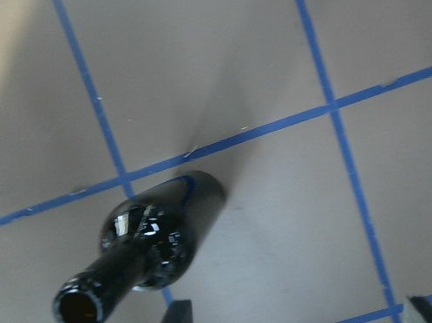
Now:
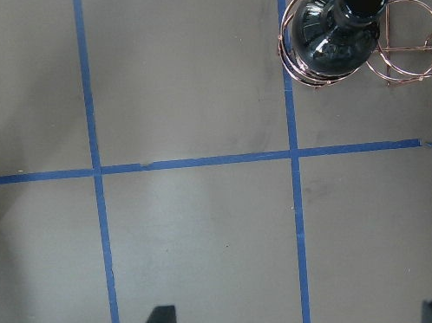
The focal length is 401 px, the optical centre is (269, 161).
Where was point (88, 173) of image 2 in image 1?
[324, 111]
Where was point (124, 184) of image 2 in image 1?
[367, 113]
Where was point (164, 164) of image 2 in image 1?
[410, 77]
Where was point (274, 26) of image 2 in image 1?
out of view
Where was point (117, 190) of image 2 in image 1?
[361, 122]
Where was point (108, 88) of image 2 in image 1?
[328, 4]
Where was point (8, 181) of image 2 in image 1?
[233, 142]
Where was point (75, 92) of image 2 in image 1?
[291, 18]
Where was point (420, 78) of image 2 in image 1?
out of view
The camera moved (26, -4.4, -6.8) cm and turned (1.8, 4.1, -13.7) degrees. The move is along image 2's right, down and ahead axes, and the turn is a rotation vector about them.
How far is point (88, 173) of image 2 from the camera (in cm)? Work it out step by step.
Same point in image 1: (324, 111)
Lens distortion: small
Without the rotation = (324, 111) rotated by (-1.8, -4.1, 13.7) degrees = (304, 135)
Shift in x = 304 - 88 = 216 px
Pixels from centre = 304 - 269 = 35 px
Depth = (focal length * move right - pixels from centre * move ahead) / shift = (401 * 26 - 35 * (-6.8)) / 216 = (10426 - (-238)) / 216 = 10664 / 216 = 49.4 cm
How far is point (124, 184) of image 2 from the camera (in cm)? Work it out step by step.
Same point in image 1: (367, 113)
Lens distortion: small
Without the rotation = (367, 113) rotated by (-1.8, -4.1, 13.7) degrees = (344, 147)
Shift in x = 344 - 124 = 220 px
Pixels from centre = 344 - 269 = 75 px
Depth = (focal length * move right - pixels from centre * move ahead) / shift = (401 * 26 - 75 * (-6.8)) / 220 = (10426 - (-510)) / 220 = 10936 / 220 = 49.7 cm
